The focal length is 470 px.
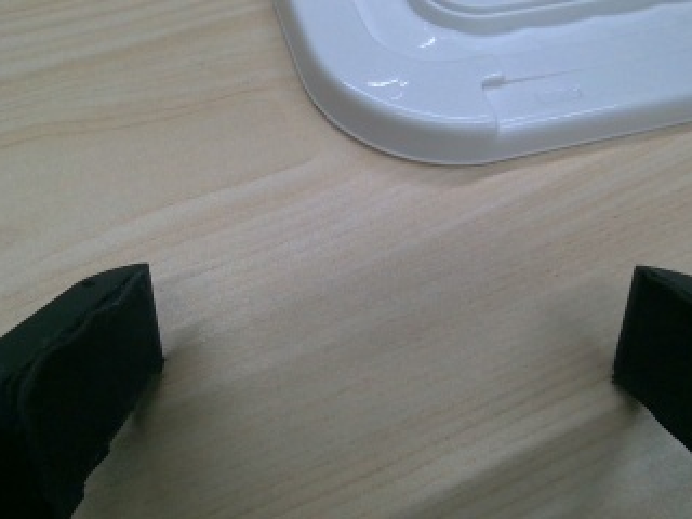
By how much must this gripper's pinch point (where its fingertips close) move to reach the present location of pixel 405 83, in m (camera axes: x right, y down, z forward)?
(0.005, -0.051, 0.002)

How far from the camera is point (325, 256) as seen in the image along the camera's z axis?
109mm

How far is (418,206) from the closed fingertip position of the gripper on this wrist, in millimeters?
22

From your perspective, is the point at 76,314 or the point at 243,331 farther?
the point at 243,331

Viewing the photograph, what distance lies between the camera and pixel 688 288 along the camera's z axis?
0.07 m

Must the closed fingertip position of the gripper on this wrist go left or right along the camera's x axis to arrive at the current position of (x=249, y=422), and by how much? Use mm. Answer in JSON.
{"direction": "left", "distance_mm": 29}

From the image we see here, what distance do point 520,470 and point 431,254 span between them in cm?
4.8

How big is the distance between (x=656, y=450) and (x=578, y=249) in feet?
0.15

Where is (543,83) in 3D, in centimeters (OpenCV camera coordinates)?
(5.0, -4.5, 11.9)

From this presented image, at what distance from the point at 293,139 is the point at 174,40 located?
54 millimetres

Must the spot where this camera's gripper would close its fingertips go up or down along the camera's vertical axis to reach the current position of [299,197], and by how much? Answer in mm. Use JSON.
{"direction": "up", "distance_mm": 23}

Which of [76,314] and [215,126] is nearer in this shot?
[76,314]

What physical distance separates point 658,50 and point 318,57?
92mm

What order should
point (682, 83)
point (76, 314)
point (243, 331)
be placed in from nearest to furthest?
1. point (76, 314)
2. point (243, 331)
3. point (682, 83)

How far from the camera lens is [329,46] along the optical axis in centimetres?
12.2

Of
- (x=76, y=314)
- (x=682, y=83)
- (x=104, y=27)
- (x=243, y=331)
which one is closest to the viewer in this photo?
(x=76, y=314)

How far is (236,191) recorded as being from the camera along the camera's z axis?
11.7 cm

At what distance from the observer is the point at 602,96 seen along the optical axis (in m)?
0.12

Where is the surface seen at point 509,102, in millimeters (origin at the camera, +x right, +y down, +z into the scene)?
(40, -39, 115)

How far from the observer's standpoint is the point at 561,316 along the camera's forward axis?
0.10 meters

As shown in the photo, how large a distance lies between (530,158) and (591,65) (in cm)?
3.0

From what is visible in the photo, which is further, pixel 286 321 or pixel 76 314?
pixel 286 321

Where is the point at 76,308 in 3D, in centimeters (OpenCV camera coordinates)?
(-4.0, 0.7, 7.0)

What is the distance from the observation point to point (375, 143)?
0.12m

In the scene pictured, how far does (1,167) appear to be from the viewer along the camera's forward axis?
12.0 cm

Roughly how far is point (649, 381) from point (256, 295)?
7.7cm

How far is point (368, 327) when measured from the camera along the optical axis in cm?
10.1
